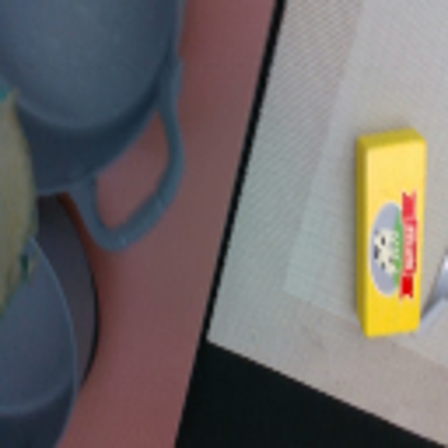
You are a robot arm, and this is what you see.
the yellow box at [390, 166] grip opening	4.2cm.
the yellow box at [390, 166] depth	27.2cm.
